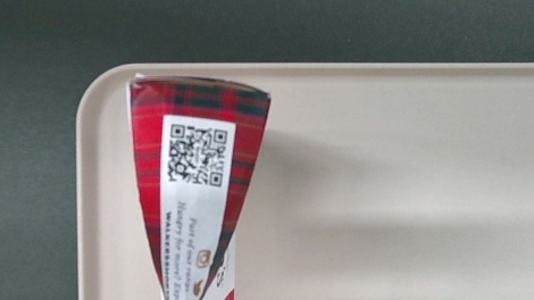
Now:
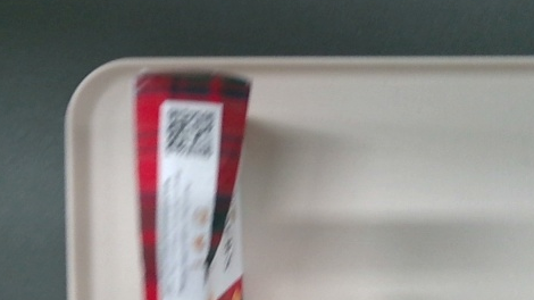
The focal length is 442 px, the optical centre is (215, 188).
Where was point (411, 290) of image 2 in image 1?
[403, 288]
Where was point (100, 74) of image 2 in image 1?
[108, 78]
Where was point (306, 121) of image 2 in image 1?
[304, 125]
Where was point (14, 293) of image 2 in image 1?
[24, 285]
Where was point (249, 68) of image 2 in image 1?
[251, 74]
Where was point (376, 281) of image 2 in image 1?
[369, 278]
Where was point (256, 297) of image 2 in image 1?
[254, 292]
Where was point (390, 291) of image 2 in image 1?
[382, 288]
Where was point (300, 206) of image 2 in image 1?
[297, 206]
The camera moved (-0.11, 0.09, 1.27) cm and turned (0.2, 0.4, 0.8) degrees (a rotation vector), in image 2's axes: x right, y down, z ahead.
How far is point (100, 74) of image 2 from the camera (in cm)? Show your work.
Same point in image 1: (108, 78)
Lens distortion: small
With the camera's turn undone = (108, 78) rotated by (-0.2, -0.4, -0.8) degrees = (103, 81)
Parallax in y = 81 - 74 = 7 px, too small to triangulate
Depth ≈ 24.5 cm
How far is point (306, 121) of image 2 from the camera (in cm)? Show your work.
Same point in image 1: (304, 125)
Lens distortion: small
With the camera's turn undone = (304, 125) rotated by (-0.2, -0.4, -0.8) degrees = (300, 125)
Parallax in x = 300 - 306 = -6 px, too small to triangulate
Depth ≈ 25.2 cm
